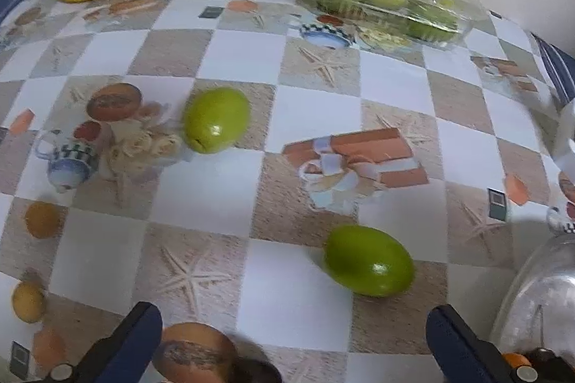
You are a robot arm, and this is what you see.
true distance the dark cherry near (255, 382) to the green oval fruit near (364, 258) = 0.09 m
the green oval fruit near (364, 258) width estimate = 0.04 m
